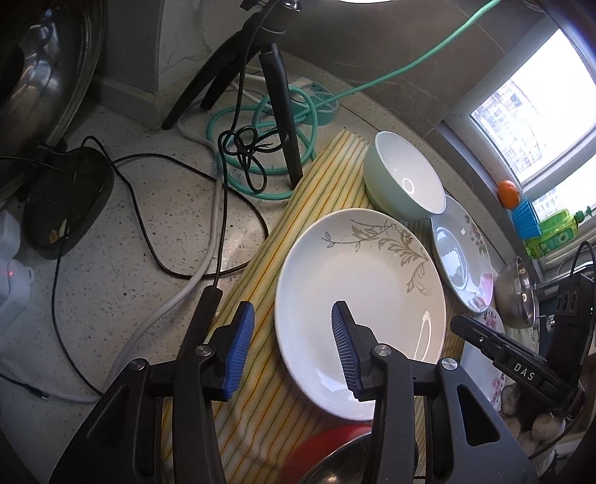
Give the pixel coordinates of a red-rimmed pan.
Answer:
(327, 457)

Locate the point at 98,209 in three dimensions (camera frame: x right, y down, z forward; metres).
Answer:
(-0.194, -0.038, 0.164)

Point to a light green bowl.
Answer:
(401, 179)

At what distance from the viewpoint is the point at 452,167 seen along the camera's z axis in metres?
0.39

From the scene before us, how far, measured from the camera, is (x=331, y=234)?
192 mm

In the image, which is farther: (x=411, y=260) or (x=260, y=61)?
(x=411, y=260)

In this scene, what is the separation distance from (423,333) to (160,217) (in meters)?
0.28

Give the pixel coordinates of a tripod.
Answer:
[275,82]

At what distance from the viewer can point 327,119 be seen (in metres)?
0.32

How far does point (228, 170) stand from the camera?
0.766 feet

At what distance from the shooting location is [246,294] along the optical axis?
0.545ft

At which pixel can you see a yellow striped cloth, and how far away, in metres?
(260, 372), 0.147 metres

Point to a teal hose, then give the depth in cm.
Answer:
(277, 171), 25.3 cm

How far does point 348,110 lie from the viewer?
0.39 meters

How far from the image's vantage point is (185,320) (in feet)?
0.56

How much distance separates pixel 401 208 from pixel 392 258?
0.166ft

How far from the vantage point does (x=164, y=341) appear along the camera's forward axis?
0.16 m

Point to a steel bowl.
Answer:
(515, 293)

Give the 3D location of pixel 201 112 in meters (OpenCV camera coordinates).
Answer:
(-0.126, -0.185, 0.256)

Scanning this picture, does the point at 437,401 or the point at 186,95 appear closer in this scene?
the point at 437,401

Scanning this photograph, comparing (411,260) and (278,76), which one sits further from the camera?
(411,260)

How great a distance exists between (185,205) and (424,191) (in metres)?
0.27

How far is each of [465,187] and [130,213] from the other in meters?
0.59
